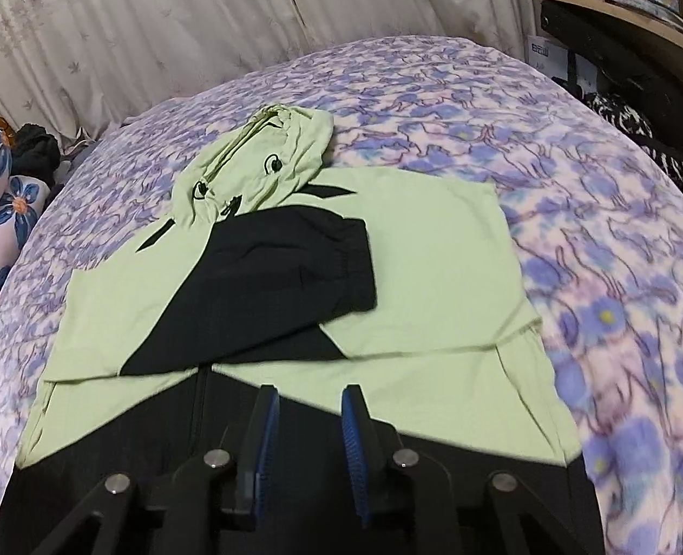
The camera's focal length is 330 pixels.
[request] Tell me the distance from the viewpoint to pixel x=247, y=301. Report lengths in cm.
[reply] 30.2 cm.
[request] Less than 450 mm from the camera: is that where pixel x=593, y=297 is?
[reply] Yes.
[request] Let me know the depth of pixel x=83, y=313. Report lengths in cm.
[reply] 35.8 cm.
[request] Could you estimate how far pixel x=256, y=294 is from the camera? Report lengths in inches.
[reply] 12.0 in.
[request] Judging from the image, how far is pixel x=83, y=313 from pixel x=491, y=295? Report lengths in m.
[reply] 0.494 m.
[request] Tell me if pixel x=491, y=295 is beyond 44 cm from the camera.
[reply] No.
